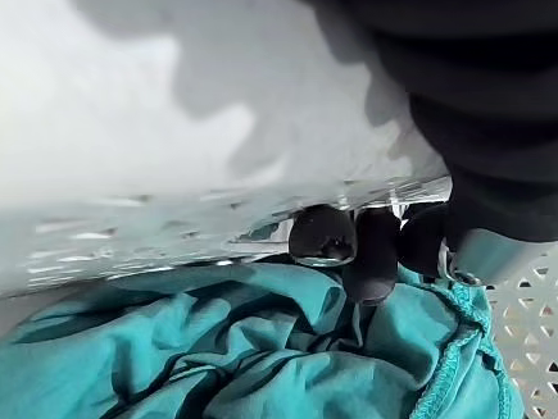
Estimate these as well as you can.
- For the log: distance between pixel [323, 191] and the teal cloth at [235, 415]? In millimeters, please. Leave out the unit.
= 86
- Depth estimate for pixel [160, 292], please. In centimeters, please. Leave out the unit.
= 14.1
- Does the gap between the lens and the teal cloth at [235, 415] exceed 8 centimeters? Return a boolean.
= True
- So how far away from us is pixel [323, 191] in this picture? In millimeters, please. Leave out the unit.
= 75
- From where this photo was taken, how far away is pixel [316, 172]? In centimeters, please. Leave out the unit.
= 6.5
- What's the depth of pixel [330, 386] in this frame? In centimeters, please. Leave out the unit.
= 13.4
